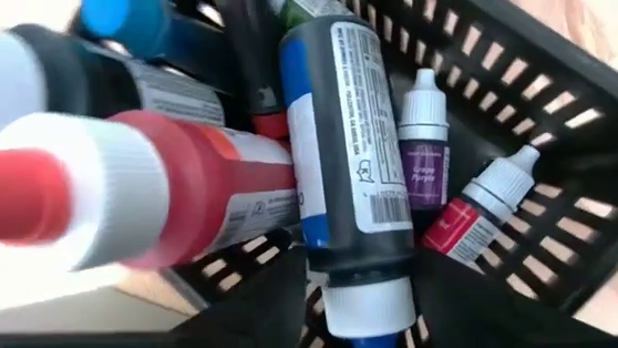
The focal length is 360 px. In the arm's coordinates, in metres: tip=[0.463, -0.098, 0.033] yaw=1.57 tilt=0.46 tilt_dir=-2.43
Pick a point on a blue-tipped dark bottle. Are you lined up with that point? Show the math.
Blue-tipped dark bottle: at (348, 188)
Where the gripper would land: (363, 265)
Gap right in the image ~ -0.001 m
Gap up in the image ~ 0.023 m
Image right, in the arm's axes = (cos(yaw), sin(yaw)) = (cos(1.57), sin(1.57)) = (0.001, 1.000)
Image up, in the arm's axes = (-sin(yaw), cos(yaw)) = (-1.000, 0.001)
Move = gap right * image right + gap up * image up = -0.001 * (0.001, 1.000) + 0.023 * (-1.000, 0.001) = (-0.023, -0.001) m
Target = tip + move = (0.463, -0.098) + (-0.023, -0.001) = (0.440, -0.099) m
Length of the move = sqrt((-0.023)**2 + (-0.001)**2) = 0.023 m
Lined up (within 0.02 m)? 0.023 >= 0.02, so no
